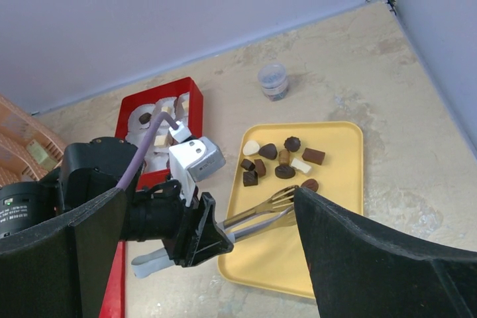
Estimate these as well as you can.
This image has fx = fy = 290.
Relative to the TCP, is the chocolate group at (293, 142) off to the right? Yes or no?
=> yes
Right or left: which way to slide the gripper toward the brown chocolate at (313, 156)?
=> right
What distance along the pointing axis separates the jaws from the chocolate group at (293, 142)? Report lengths in inches. A rough figure will do. Number only.
=> 11
What is the projected distance from the fingertips to the brown chocolate at (313, 156) along the approach direction? Report lengths in inches. A rough figure will do. Number only.
=> 10
My fingers vs the yellow tray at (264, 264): how far apart, left to right? Report lengths in inches. A rough figure will do.
=> right by 3
